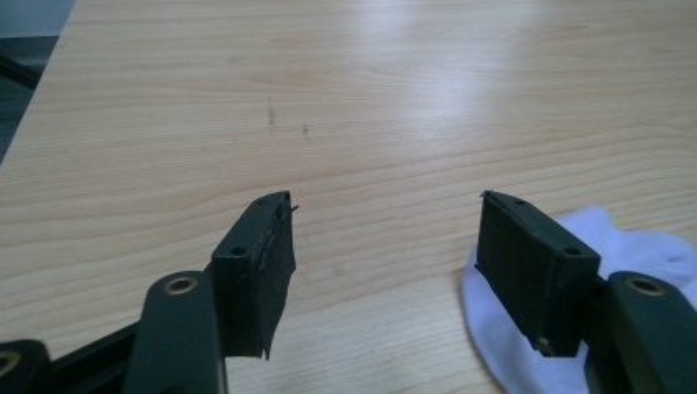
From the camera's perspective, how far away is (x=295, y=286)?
16.5 cm

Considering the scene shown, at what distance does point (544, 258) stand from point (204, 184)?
17.5 cm

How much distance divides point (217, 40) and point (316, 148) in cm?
15.0

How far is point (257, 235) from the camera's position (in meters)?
0.077

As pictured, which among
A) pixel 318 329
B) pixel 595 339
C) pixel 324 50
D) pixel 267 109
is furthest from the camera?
pixel 324 50

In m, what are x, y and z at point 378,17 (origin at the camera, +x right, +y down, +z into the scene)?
(0.029, -0.173, 0.341)

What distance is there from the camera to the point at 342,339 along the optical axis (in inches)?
6.01

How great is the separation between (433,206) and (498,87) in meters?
0.142

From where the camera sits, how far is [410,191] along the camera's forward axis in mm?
207

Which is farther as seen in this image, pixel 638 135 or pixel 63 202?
pixel 638 135

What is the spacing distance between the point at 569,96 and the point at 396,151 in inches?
6.51

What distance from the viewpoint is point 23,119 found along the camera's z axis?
21.9 cm

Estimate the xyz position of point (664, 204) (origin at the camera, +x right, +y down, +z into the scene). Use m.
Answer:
(0.194, 0.004, 0.218)

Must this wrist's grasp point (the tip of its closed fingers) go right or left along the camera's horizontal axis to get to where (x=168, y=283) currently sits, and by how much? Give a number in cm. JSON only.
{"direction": "left", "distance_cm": 4.4}

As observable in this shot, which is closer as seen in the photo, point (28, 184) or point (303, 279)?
point (303, 279)

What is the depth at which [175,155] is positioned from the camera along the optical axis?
0.210 meters

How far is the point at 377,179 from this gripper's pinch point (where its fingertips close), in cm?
9.9

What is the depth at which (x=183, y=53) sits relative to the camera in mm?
278

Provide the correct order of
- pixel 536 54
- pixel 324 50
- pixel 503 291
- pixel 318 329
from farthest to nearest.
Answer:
pixel 536 54
pixel 324 50
pixel 318 329
pixel 503 291

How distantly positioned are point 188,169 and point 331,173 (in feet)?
0.269

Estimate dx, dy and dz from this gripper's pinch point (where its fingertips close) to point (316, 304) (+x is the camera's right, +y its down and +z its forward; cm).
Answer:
(-2.4, 4.1, 4.8)

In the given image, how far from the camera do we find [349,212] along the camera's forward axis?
19.4cm

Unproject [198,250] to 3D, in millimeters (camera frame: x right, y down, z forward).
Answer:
(-73, 26, 173)

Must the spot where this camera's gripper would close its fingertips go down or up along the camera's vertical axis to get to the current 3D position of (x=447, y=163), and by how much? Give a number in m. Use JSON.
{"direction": "up", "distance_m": 0.029}

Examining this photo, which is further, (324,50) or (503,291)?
(324,50)

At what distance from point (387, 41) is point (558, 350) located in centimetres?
29.2

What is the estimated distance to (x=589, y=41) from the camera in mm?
347
